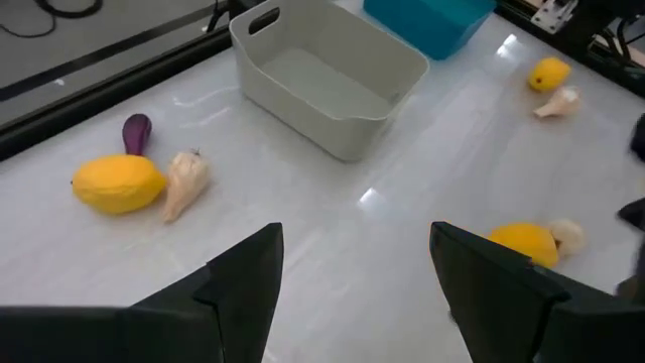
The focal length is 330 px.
**Camera-frame coordinates of the dark purple eggplant (x right, y down, z forward), in centimetres?**
[-18.7, -5.8, 32.4]

